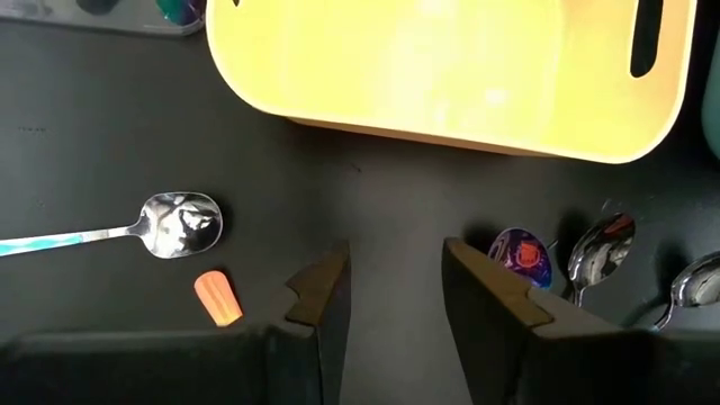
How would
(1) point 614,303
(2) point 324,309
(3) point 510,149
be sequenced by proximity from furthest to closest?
(1) point 614,303, (3) point 510,149, (2) point 324,309

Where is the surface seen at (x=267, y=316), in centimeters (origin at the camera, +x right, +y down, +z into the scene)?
(-1.6, 2.0, 6.4)

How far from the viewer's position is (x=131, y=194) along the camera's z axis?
0.211m

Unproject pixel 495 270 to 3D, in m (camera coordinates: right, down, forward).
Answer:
(0.031, 0.015, 0.083)

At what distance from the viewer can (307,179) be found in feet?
0.727

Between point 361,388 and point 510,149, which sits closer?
point 510,149

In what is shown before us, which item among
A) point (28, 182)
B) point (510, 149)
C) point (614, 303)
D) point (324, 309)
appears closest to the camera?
point (324, 309)

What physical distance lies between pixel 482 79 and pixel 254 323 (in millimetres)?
215

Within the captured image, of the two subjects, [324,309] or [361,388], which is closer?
[324,309]

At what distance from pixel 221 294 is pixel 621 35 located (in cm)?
26.4

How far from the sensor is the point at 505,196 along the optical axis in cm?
23.5

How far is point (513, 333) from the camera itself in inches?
2.61

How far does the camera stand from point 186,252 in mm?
200

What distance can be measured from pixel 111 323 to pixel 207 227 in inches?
3.27

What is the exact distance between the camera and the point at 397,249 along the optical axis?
0.748ft

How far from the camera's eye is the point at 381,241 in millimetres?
227

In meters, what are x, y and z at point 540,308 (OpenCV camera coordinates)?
(0.033, 0.019, 0.066)

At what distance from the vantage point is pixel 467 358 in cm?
8.8

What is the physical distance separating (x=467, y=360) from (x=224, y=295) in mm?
163

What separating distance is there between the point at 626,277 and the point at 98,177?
1.105ft

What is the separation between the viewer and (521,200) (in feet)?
0.775

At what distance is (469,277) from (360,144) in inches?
6.01
